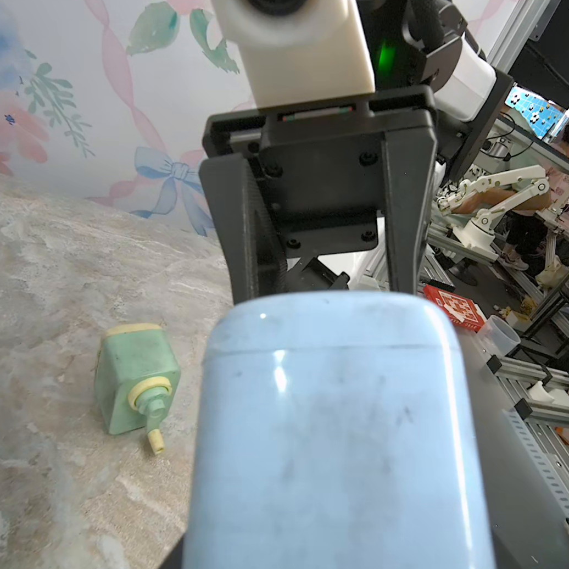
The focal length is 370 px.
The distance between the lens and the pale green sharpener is 32 cm.
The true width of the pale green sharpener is 7 cm.
